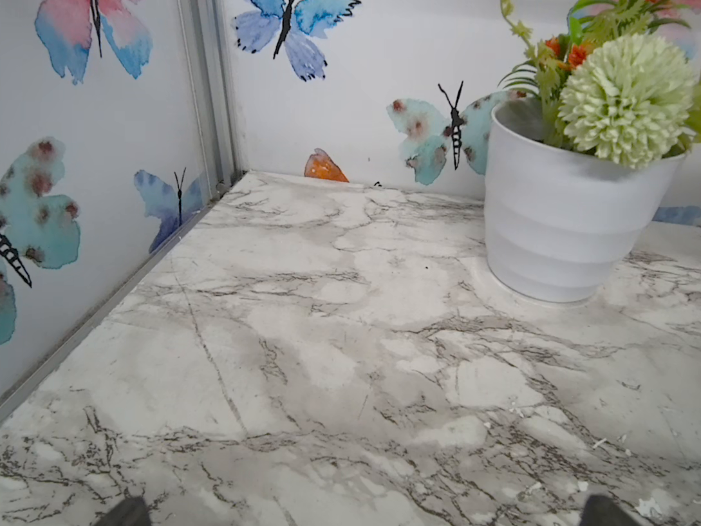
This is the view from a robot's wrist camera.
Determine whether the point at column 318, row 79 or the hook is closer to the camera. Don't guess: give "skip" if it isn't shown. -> skip
What's the depth to the point at column 271, row 205, in centimeters? A rough figure will do. Leave out the unit. -> 44
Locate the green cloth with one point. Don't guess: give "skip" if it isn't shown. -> skip
